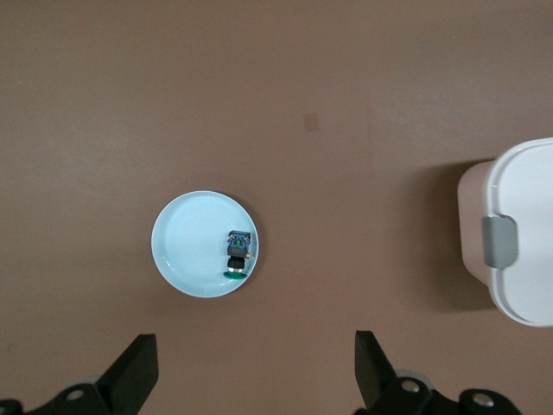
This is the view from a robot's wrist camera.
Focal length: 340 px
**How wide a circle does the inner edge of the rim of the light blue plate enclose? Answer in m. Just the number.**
0.174

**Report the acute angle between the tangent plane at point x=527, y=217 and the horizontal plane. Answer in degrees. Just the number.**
2

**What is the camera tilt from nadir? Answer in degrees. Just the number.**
6

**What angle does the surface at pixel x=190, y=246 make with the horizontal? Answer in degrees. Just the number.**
1

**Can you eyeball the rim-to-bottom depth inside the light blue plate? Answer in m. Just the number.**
0.017

